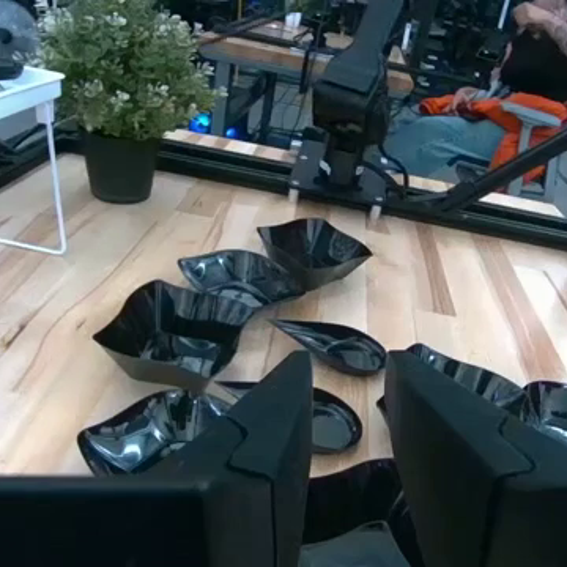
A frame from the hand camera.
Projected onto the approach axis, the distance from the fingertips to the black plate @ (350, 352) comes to 263 mm.
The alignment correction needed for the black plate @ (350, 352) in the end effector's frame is 24 mm right and 128 mm down.
